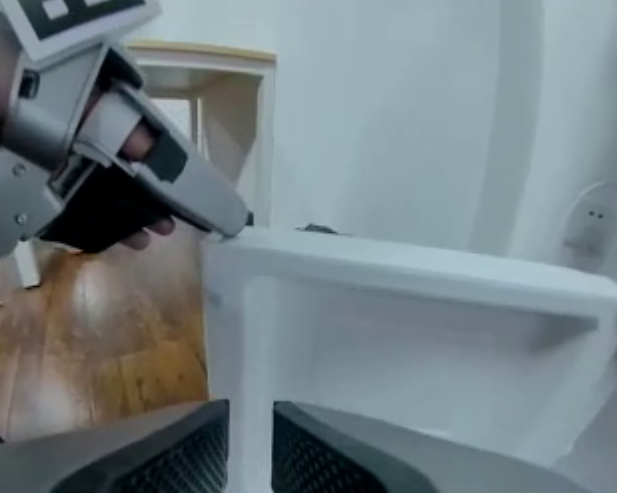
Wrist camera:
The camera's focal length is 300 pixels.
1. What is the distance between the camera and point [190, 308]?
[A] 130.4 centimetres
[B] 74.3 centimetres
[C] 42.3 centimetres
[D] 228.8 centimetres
B
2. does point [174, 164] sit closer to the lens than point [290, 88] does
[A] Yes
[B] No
A
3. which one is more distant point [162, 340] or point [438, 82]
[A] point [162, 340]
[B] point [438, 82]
A
